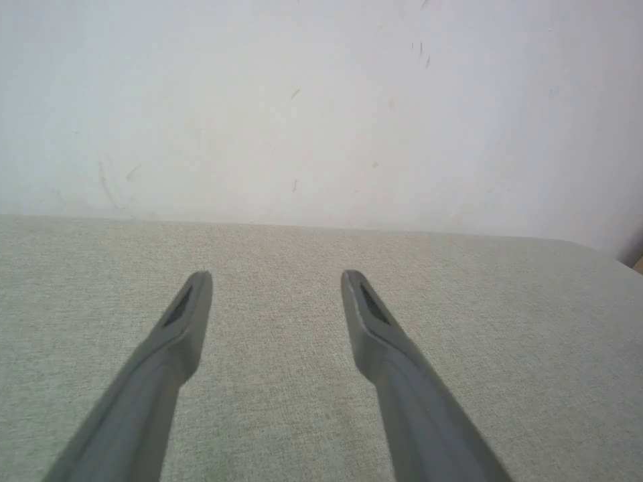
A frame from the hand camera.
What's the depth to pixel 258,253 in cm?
31cm

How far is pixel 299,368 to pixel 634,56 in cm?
78cm

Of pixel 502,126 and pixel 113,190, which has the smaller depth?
pixel 113,190

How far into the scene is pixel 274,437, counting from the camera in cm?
17cm

